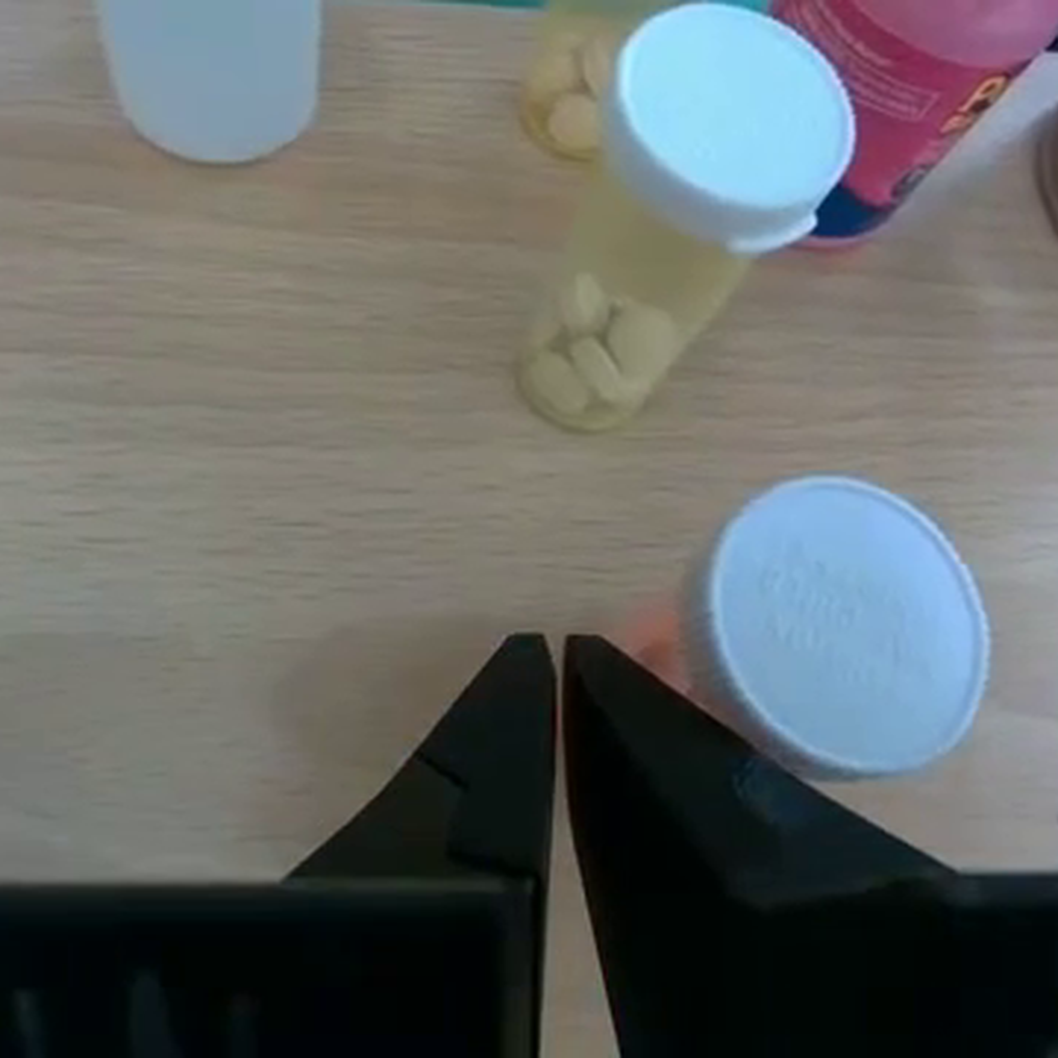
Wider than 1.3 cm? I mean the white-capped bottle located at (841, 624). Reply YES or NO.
YES

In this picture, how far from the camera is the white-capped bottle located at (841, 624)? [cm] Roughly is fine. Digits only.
8

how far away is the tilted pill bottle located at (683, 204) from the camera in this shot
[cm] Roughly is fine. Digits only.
10

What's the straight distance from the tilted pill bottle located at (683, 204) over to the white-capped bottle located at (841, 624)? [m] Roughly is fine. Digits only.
0.04

